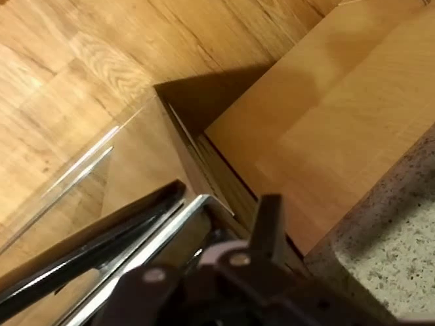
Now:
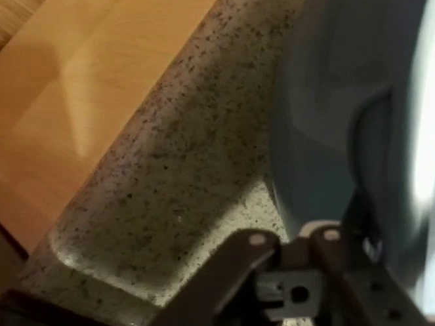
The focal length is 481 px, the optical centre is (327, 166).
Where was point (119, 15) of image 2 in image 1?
[375, 61]
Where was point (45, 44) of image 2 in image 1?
[306, 73]
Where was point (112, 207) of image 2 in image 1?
[377, 227]
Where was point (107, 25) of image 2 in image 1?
[364, 68]
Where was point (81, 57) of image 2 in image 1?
[339, 91]
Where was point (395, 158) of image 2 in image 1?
moved
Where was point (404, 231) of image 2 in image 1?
moved
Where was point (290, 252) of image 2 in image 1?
on the gripper
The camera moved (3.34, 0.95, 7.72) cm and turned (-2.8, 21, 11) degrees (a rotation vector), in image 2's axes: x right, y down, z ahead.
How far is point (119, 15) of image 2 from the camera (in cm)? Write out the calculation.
Match in image 1: (375, 61)
Lens distortion: small
Without the rotation = (375, 61) rotated by (2.8, -21, -11) degrees = (171, 41)
Shift in x = 171 - 119 = 52 px
Pixels from centre = 171 - 327 = -156 px
Depth = (focal length * move right - pixels from centre * move ahead) / shift = (481 * 3.34 - (-156) * 7.72) / 52 = (1606.54 - (-1204.32)) / 52 = 2810.86 / 52 = 54.1 cm
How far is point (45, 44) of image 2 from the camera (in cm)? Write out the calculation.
Match in image 1: (306, 73)
Lens distortion: small
Without the rotation = (306, 73) rotated by (2.8, -21, -11) degrees = (95, 63)
Shift in x = 95 - 45 = 50 px
Pixels from centre = 95 - 327 = -232 px
Depth = (focal length * move right - pixels from centre * move ahead) / shift = (481 * 3.34 - (-232) * 7.72) / 50 = (1606.54 - (-1791.04)) / 50 = 3397.58 / 50 = 68.0 cm
